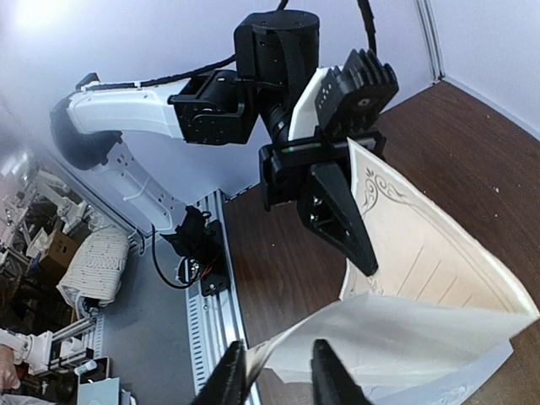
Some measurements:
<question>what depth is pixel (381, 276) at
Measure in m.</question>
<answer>I'd say 0.169 meters.</answer>
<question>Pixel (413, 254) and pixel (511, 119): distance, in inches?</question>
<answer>The distance is about 23.6 inches.</answer>
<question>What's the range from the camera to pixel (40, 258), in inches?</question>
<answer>Depth: 83.2 inches.</answer>
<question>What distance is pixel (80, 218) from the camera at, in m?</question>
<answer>1.128 meters.</answer>
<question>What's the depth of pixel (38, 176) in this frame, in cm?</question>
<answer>Estimated at 99.4 centimeters.</answer>
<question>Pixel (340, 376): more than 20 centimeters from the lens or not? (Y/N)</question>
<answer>N</answer>
